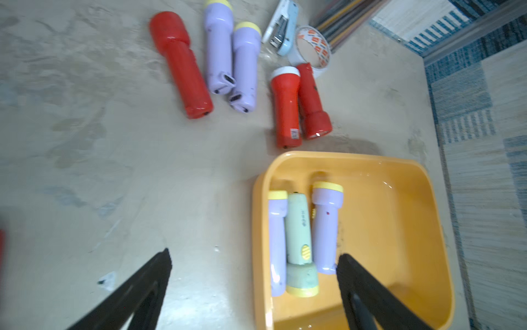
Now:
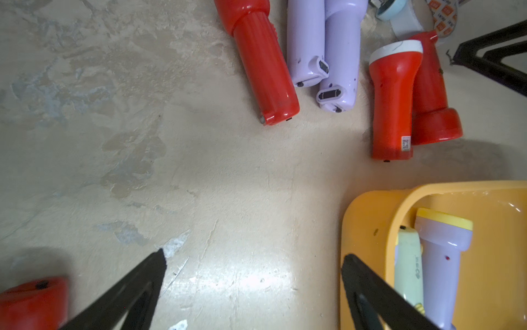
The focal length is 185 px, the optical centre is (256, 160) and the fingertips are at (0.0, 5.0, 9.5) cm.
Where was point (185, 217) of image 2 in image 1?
[120, 185]
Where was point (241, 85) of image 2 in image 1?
[172, 90]
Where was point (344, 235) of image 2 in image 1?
[252, 200]
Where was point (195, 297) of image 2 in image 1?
[125, 252]
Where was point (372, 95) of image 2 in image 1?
[275, 104]
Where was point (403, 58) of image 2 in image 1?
[286, 77]
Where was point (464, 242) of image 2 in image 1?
[338, 201]
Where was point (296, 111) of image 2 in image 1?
[210, 108]
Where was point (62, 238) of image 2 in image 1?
[5, 199]
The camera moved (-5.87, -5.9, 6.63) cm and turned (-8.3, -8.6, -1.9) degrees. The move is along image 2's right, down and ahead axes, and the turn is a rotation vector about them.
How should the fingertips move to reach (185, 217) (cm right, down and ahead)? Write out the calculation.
Match in image 1: (120, 185)
Lens distortion: small
With the camera's turn undone = (120, 185) rotated by (8.3, 8.6, 1.9) degrees = (159, 153)
Disparity in y = 153 − 217 = -64 px
Pixels from centre = 153 − 160 = -7 px
Depth = (focal length × move down − pixels from centre × move ahead) ÷ disparity = (185 × (-5.9) − (-7) × 6.63) ÷ (-64) = (-1091.5 − (-46.41)) ÷ (-64) = -1045.09 ÷ (-64) = 16.3 cm
Right of the camera ≈ -6.2 cm
Down from the camera ≈ 4.7 cm
From the fingertips = (right, down, depth) − fingertips = (-6.2, 4.7, 16.3) − (0.0, 5.0, 9.5) = (-6.2, -0.3, 6.8) cm
If I closed now, would that point be between the fingertips? no
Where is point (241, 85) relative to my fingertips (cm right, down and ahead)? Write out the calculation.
Match in image 1: (172, 90)
Lens distortion: small
With the camera's turn undone = (172, 90) rotated by (8.3, 8.6, 1.9) degrees = (202, 60)
Disparity in x = 202 − 241 = -39 px
Pixels from centre = 202 − 256 = -54 px
Depth = (focal length × move right − pixels from centre × move ahead) ÷ disparity = (185 × (-5.87) − (-54) × 6.63) ÷ (-39) = (-1085.95 − (-358.02)) ÷ (-39) = -727.93 ÷ (-39) = 18.7 cm
Right of the camera ≈ -1.5 cm
Down from the camera ≈ -7.1 cm
From the fingertips = (right, down, depth) − fingertips = (-1.5, -7.1, 18.7) − (0.0, 5.0, 9.5) = (-1.5, -12.1, 9.2) cm
If I closed now, would that point be between the fingertips? no
